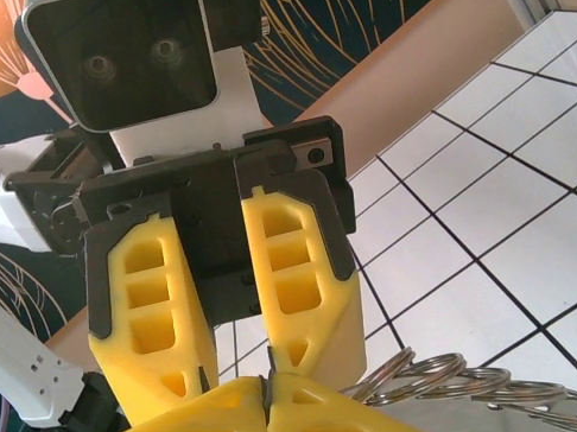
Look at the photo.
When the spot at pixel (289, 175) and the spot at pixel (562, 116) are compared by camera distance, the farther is the spot at pixel (562, 116).
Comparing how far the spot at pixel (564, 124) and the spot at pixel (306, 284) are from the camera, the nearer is the spot at pixel (306, 284).
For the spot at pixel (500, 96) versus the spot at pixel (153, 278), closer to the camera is the spot at pixel (153, 278).
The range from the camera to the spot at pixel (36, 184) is 247mm.
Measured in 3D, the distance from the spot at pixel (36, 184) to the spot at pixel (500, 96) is 555mm.
